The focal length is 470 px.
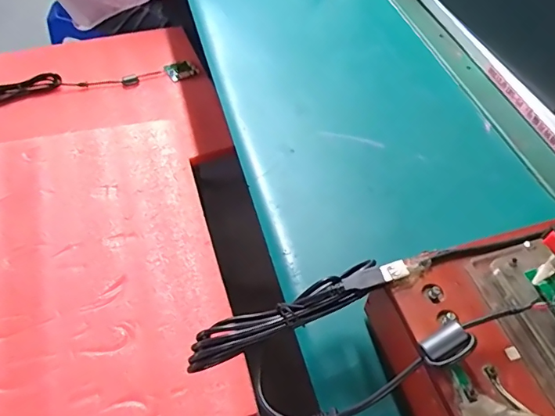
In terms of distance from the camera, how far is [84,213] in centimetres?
60.8

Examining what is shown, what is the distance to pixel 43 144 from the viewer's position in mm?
656

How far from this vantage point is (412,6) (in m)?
0.75

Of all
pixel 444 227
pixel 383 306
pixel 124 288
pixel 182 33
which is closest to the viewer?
pixel 383 306

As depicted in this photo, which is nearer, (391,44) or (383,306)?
(383,306)

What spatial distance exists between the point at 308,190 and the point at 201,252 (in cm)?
16.7

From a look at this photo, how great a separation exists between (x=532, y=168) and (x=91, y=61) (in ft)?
3.08

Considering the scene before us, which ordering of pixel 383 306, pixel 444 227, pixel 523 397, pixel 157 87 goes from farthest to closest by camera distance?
1. pixel 157 87
2. pixel 444 227
3. pixel 383 306
4. pixel 523 397

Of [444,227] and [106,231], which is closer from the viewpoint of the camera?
[444,227]

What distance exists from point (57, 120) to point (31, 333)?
1.939ft

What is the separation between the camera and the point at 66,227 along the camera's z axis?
0.59 metres

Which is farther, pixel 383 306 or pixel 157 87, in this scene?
pixel 157 87

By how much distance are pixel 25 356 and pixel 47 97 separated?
62.7 cm

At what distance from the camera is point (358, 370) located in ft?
1.25

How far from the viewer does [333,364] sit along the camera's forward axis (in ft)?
1.25

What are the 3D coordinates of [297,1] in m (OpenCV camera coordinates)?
(0.031, -0.325, 0.744)

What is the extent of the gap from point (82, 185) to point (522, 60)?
0.58 metres

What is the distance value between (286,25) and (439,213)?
0.38 meters

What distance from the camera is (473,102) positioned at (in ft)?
1.95

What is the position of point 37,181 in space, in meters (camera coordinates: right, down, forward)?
(-0.311, -0.034, 0.624)

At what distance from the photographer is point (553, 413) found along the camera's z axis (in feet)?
0.95

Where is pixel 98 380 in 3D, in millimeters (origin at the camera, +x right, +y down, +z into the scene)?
(-183, 176, 489)

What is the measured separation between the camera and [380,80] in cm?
61.9
